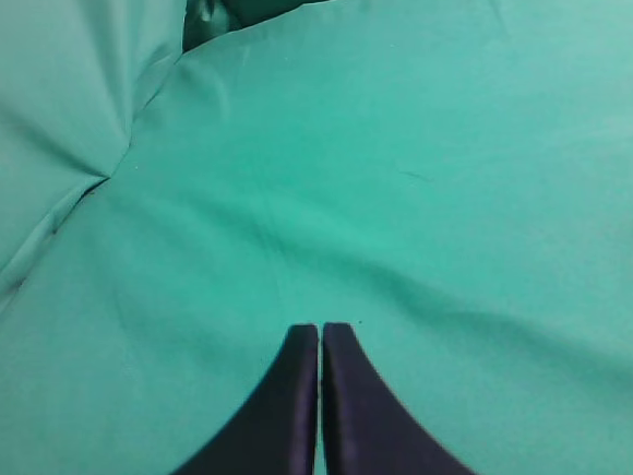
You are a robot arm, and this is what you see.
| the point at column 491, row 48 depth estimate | 436 mm |
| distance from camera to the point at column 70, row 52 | 418 mm |
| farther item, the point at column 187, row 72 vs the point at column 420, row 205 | the point at column 187, row 72 |
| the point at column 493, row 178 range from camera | 335 mm |
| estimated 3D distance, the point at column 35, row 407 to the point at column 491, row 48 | 413 mm |
